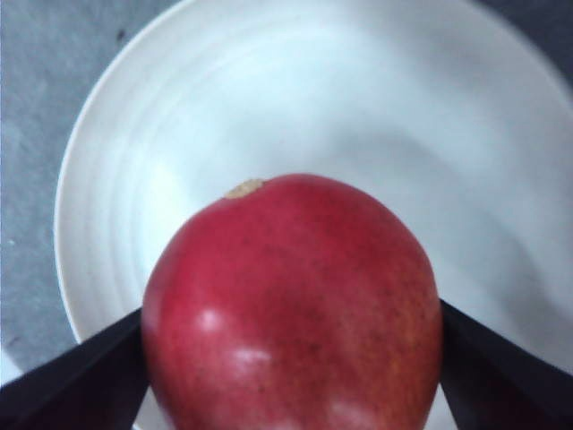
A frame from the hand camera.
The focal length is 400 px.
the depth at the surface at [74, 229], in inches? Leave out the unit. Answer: 6.7
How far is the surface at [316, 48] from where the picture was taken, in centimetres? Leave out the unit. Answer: 16.4
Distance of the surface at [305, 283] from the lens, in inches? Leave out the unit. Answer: 3.1
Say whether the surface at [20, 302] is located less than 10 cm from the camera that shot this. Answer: Nope.
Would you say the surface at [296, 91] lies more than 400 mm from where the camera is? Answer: Nope.
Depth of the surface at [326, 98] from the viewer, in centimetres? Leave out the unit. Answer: 16.4
